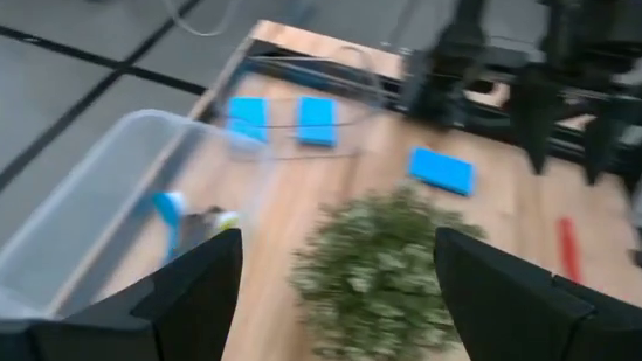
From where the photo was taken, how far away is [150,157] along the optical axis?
48.2 centimetres

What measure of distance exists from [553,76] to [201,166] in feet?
1.54

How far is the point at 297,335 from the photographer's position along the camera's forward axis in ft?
1.49

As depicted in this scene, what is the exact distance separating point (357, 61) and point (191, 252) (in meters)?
0.65

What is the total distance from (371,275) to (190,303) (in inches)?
9.72

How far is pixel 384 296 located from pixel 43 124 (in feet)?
6.20

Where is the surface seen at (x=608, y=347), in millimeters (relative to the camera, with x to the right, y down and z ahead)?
(41, 24, 54)

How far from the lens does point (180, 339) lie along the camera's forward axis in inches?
2.57

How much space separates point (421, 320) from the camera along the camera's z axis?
0.974 feet

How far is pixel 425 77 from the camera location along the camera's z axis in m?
0.70

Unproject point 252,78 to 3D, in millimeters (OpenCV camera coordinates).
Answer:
(-135, -198, 734)

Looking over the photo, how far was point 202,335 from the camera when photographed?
0.08m

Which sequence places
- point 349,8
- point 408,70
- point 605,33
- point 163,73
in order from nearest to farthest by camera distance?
1. point 605,33
2. point 408,70
3. point 163,73
4. point 349,8

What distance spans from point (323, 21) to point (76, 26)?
4.811ft

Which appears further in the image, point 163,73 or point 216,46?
point 216,46

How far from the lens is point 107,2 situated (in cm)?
228.8

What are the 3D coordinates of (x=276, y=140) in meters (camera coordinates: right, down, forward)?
(-0.075, -0.066, 0.634)

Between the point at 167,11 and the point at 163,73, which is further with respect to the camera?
the point at 167,11

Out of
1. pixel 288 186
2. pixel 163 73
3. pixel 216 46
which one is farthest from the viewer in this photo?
pixel 216 46

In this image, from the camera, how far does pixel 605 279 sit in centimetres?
56.3

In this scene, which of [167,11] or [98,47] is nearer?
[98,47]

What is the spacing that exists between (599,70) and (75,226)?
51.7cm

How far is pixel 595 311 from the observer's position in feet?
0.20
